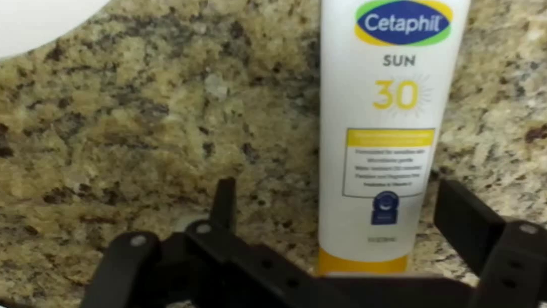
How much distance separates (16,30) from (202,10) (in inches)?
2.99

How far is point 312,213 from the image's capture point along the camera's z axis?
7.24 inches

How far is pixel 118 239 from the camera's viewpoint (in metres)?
0.107

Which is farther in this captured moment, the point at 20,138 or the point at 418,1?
the point at 20,138

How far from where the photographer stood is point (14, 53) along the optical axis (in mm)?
149

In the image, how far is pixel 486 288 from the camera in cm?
8.2

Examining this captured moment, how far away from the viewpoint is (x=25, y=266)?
20.0 cm

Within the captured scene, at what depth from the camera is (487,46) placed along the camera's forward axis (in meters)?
0.147

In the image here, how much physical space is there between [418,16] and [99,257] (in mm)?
190

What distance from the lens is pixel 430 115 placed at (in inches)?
5.45

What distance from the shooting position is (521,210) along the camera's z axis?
18.3 cm

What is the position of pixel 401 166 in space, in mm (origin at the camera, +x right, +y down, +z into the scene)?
(50, 5, 144)

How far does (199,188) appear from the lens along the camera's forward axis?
0.177m

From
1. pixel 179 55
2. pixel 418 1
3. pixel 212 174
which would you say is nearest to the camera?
pixel 418 1

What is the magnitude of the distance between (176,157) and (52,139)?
0.056 m

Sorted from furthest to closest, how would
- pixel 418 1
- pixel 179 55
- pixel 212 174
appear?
pixel 212 174 > pixel 179 55 > pixel 418 1

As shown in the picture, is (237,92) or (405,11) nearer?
(405,11)

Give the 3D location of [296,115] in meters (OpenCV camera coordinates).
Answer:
(0.010, -0.017, 0.159)

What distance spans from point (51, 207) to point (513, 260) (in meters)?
0.192

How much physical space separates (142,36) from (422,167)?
12.2 centimetres

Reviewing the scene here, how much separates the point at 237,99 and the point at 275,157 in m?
0.032

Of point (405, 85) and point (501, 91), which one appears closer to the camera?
point (405, 85)

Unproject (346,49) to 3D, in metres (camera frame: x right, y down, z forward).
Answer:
(0.027, -0.038, 0.134)
